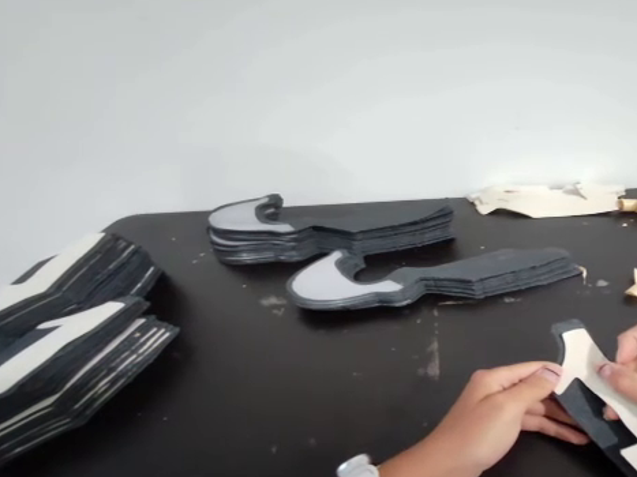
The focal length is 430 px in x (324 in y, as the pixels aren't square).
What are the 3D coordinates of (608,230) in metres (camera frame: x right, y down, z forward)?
(0.372, -0.021, 0.500)

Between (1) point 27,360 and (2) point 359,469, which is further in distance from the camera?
(1) point 27,360

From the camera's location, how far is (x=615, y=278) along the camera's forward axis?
0.396 m

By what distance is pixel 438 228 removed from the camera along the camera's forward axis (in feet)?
1.753

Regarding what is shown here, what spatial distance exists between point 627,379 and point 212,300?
16.94 inches

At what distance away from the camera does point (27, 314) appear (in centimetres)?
45.2

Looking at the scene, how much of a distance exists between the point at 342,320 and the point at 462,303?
4.87 inches

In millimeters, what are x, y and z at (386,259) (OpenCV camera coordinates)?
(84, 34, 540)

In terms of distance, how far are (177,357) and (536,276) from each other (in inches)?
14.49

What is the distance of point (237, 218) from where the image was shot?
601 mm

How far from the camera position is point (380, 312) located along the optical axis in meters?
0.434

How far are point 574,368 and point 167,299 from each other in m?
0.483

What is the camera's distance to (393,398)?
32.5cm

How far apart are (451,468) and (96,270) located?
0.429m

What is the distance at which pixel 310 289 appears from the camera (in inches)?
17.81

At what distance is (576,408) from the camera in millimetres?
234

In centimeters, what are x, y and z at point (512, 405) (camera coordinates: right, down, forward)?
(11.0, 12.8, 22.1)

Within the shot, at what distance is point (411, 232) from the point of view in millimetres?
534

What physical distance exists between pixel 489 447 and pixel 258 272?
401mm
